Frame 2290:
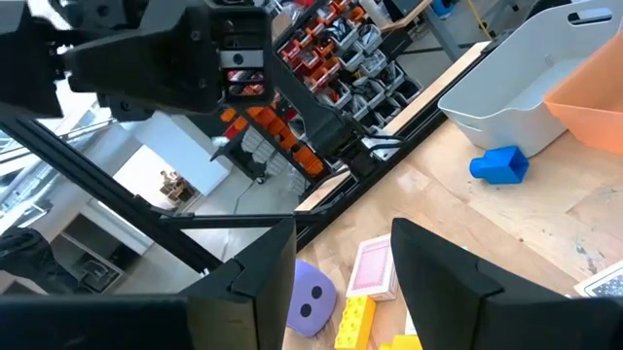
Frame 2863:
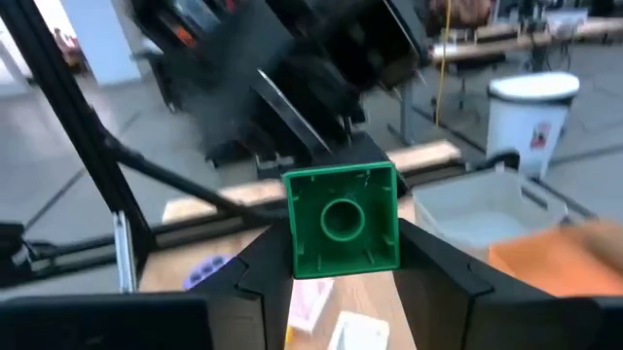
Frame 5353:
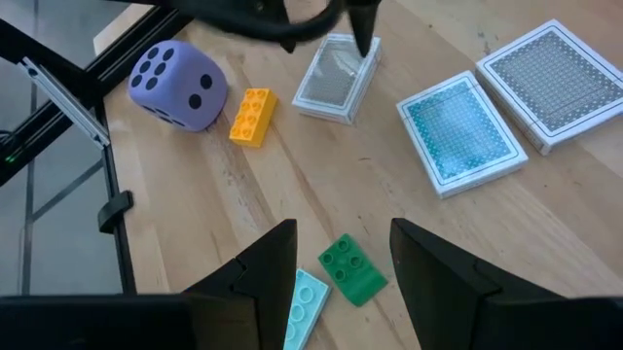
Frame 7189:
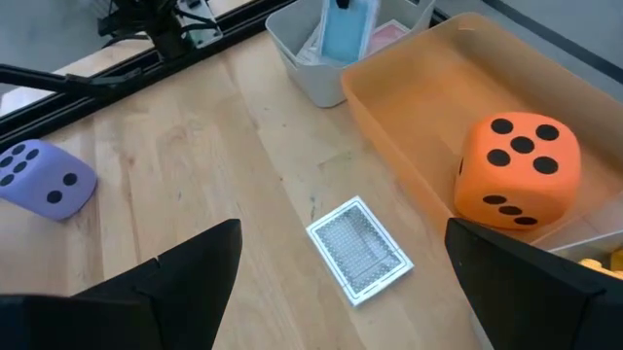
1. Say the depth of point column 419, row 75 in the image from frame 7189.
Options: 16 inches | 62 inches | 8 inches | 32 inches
16 inches
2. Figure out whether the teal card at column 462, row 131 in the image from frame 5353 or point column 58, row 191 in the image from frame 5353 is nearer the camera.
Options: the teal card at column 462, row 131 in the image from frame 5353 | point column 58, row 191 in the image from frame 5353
the teal card at column 462, row 131 in the image from frame 5353
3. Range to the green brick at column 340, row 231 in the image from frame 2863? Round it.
4 inches
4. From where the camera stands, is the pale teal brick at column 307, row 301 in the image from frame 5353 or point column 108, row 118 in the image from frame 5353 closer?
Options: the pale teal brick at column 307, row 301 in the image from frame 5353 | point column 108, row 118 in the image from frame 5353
the pale teal brick at column 307, row 301 in the image from frame 5353
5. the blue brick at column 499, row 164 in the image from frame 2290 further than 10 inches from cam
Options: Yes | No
Yes
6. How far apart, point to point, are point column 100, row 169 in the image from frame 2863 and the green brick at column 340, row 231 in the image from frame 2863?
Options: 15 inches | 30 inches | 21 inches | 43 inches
21 inches
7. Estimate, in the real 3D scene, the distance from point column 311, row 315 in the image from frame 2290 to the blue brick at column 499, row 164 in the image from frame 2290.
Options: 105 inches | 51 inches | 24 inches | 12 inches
12 inches
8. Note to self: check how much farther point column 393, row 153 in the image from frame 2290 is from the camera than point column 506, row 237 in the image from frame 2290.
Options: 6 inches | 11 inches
11 inches
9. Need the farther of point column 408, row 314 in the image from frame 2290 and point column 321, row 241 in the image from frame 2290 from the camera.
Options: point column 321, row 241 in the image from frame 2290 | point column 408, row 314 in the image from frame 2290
point column 321, row 241 in the image from frame 2290
